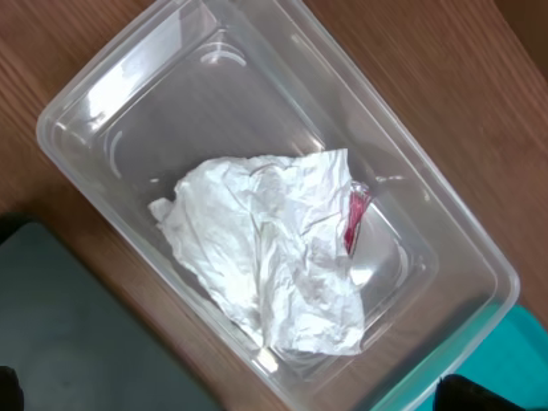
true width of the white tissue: 13 centimeters.
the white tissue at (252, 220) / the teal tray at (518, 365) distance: 33 centimeters.
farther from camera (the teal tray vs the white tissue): The teal tray.
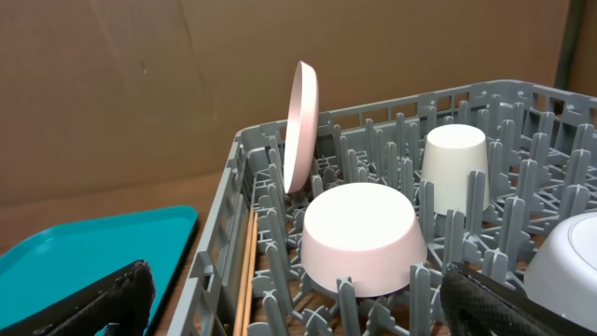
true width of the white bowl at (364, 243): 10 centimeters.
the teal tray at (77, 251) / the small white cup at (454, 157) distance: 54 centimeters.
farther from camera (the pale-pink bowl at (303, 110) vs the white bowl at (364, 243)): The pale-pink bowl.
